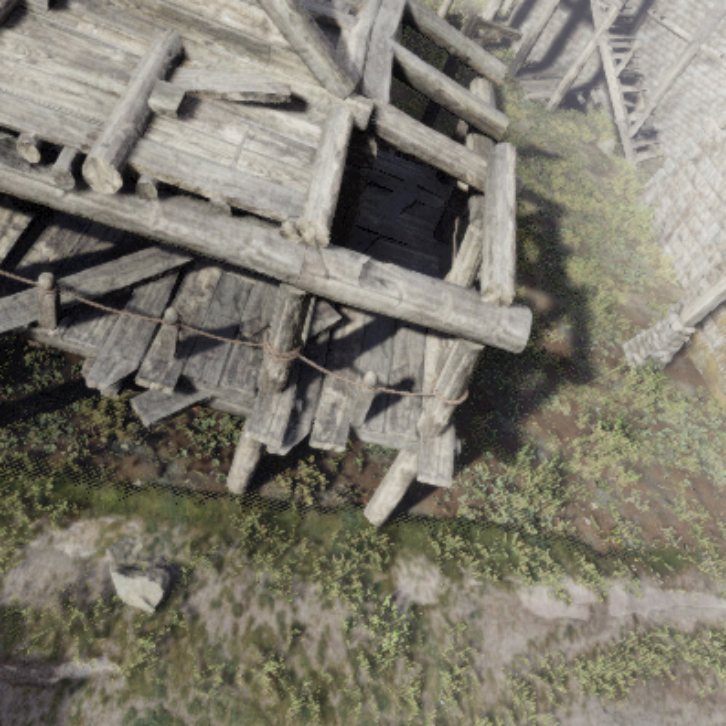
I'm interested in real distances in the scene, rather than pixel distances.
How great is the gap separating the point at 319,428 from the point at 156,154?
408 cm

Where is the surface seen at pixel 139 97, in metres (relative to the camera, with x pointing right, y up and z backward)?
(-2.49, 2.97, -6.44)

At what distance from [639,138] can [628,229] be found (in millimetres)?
7410

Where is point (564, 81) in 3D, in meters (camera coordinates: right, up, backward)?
(8.12, 11.40, -23.21)

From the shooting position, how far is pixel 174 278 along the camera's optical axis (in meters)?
8.68

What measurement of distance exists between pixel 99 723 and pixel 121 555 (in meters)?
2.10

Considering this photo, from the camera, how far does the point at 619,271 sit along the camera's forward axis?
59.2 ft

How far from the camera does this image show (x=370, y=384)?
7.91 meters

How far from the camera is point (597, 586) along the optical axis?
10838 millimetres

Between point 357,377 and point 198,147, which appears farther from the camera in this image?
point 357,377

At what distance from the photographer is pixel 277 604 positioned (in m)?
9.08

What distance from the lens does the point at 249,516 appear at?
9.57 m

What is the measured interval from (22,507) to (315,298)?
17.6 feet

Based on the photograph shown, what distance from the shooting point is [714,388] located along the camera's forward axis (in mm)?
15099

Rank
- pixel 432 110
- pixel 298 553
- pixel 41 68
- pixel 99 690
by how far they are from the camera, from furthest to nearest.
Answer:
pixel 432 110, pixel 298 553, pixel 99 690, pixel 41 68

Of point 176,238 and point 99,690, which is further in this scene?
point 99,690

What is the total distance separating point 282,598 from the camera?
30.0 feet

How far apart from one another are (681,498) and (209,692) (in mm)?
10182

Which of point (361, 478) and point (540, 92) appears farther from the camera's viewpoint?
point (540, 92)

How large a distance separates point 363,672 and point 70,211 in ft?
24.5

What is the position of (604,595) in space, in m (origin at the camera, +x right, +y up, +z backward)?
(4.32, -4.13, -10.60)

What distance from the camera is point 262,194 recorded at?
6510 mm

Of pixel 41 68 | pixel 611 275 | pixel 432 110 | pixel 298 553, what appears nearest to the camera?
pixel 41 68
